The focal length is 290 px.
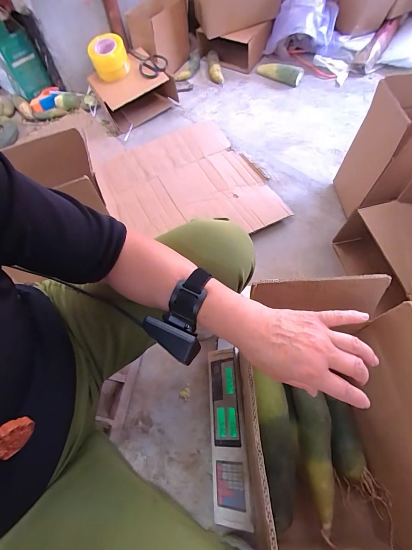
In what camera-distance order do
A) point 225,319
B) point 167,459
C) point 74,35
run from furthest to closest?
1. point 74,35
2. point 167,459
3. point 225,319

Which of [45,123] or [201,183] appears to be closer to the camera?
[201,183]

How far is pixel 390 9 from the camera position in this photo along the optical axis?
4.291 feet

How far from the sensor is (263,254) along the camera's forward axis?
95.5 centimetres

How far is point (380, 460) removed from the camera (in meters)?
0.459

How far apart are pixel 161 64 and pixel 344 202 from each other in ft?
3.166

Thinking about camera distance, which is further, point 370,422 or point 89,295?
point 370,422

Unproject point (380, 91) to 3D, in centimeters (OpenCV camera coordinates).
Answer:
(43.3, -45.6, 71.4)

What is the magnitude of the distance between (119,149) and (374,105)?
0.912m

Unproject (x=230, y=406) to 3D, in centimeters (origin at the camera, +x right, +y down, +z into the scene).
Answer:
(5.4, 29.1, 63.8)

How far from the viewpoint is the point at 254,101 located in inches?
51.41

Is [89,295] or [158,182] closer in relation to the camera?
[89,295]

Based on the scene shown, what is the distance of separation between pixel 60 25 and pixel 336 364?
5.121 ft

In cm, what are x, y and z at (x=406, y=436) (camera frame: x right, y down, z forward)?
(28.1, 22.6, 40.8)

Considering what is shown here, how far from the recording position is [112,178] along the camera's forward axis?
110.1 centimetres

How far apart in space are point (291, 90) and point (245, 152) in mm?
488

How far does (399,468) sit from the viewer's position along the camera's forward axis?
0.428 m

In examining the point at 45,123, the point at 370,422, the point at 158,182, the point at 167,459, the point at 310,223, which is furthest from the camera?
the point at 45,123

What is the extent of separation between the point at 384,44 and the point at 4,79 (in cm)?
185.0

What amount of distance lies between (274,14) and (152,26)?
2.012ft

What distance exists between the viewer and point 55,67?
127.6 centimetres

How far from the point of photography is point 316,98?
1.300 meters

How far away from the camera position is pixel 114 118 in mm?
1276
